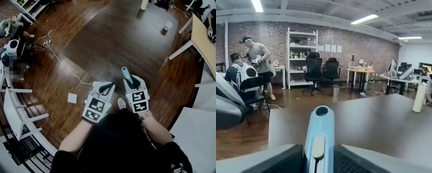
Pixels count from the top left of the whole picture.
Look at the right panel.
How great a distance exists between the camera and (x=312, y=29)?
4028 mm

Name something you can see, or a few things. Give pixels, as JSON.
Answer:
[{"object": "knife", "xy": [317, 154]}]

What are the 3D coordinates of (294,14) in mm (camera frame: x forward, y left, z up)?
(3568, 1001, 2546)

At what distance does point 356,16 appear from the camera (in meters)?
4.30

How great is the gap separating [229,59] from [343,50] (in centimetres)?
438.9

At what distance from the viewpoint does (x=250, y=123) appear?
1.67 metres

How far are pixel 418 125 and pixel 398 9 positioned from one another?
4.19m

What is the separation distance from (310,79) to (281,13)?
97.33 inches

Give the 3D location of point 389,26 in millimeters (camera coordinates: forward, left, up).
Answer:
(4831, -3211, 2968)

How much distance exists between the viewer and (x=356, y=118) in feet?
1.97

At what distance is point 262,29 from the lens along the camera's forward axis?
3331 mm

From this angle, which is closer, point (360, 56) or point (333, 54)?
point (333, 54)

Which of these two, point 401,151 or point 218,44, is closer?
point 401,151

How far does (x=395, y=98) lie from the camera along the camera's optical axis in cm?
97.2

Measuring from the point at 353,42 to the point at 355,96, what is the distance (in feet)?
8.63

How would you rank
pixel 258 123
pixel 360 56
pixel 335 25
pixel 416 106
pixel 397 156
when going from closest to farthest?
1. pixel 397 156
2. pixel 416 106
3. pixel 258 123
4. pixel 335 25
5. pixel 360 56

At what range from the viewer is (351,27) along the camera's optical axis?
463.8cm

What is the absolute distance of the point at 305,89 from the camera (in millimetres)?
3927
